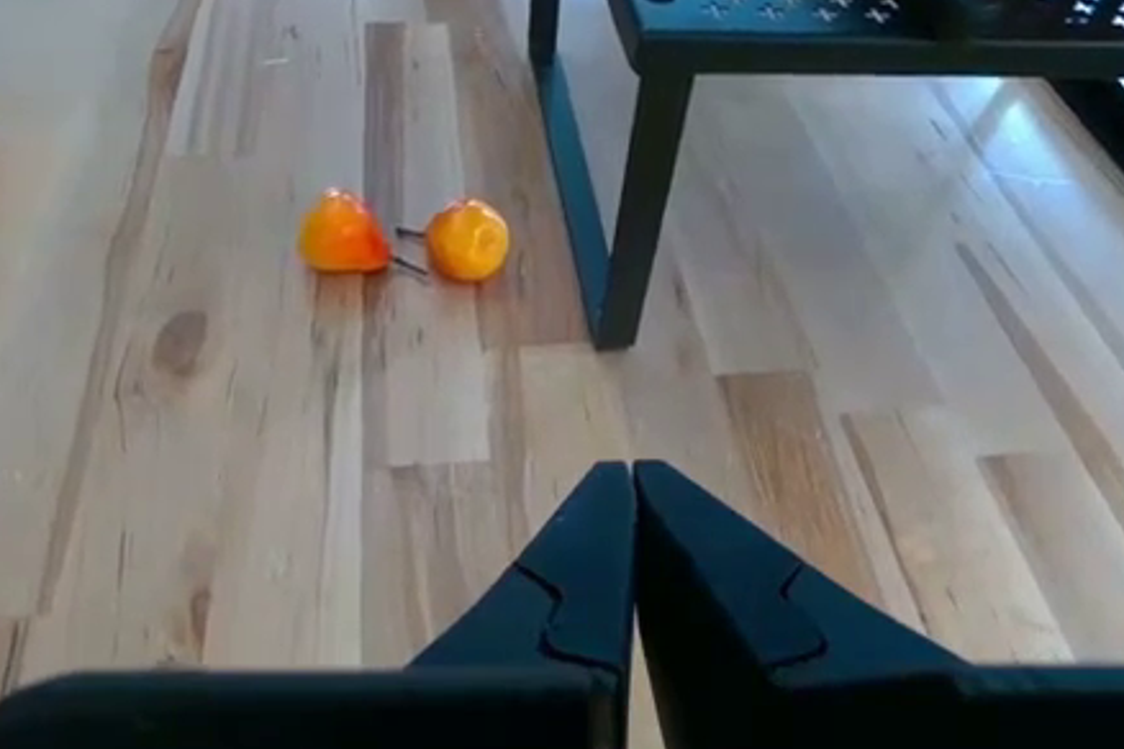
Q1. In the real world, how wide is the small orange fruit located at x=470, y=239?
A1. My estimate is 0.032 m.

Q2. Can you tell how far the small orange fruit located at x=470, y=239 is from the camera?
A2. Depth: 0.321 m.

